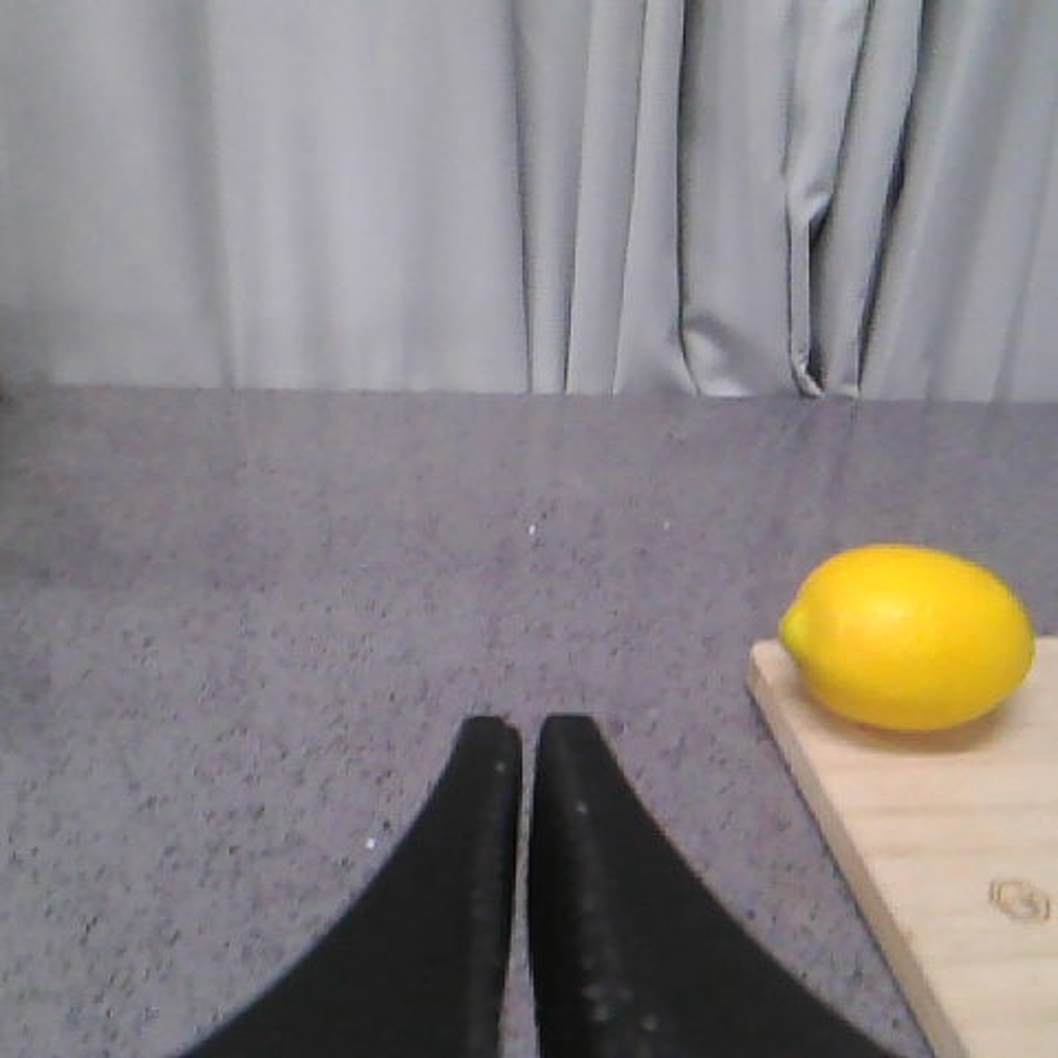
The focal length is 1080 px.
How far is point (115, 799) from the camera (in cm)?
37.1
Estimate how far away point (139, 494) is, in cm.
57.3
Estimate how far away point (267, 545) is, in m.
0.53
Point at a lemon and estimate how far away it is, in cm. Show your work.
Location: (904, 638)
Opposite edges: (781, 638), (1032, 638)
Span in the image = 1032 - 781 = 251 px
Real span: about 8.4 cm
Depth = focal length * real span / span in the image = 1080 * 8.4 / 251 = 36.1 cm
